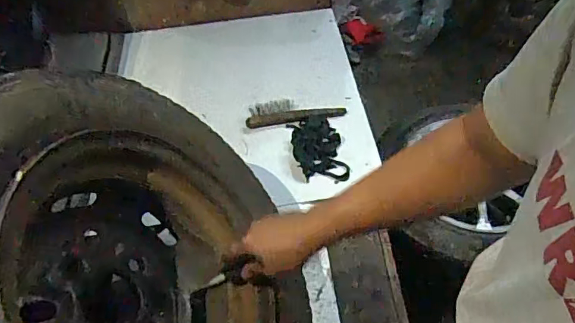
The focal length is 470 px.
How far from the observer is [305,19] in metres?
1.186

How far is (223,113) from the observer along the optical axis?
1016 millimetres

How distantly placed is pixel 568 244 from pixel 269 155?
2.387 feet

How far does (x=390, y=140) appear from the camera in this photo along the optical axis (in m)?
1.335

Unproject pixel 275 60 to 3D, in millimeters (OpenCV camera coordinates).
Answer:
(-28, -243, 1138)

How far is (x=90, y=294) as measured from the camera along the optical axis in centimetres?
54.9

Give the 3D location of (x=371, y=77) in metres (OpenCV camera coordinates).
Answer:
(0.370, -0.371, 2.044)

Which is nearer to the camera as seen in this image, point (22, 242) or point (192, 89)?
point (22, 242)

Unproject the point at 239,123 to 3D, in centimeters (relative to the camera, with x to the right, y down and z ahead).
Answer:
(-10.0, -8.1, 100.9)

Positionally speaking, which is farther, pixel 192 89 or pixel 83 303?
pixel 192 89

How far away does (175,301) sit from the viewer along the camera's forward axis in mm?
592

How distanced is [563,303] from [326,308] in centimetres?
51.2

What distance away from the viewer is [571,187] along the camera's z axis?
0.781 ft

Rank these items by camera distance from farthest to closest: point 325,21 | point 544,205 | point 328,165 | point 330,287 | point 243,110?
1. point 325,21
2. point 243,110
3. point 328,165
4. point 330,287
5. point 544,205

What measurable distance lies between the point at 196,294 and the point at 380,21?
156.3 centimetres

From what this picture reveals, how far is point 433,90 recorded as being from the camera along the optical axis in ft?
6.885

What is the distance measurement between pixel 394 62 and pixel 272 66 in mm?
1027

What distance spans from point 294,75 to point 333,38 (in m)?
0.142

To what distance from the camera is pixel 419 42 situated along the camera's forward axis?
1958mm

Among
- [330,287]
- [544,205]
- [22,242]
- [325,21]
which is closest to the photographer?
[544,205]

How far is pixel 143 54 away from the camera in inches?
43.90

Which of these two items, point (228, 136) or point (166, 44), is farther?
point (166, 44)

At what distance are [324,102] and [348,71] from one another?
0.115 metres
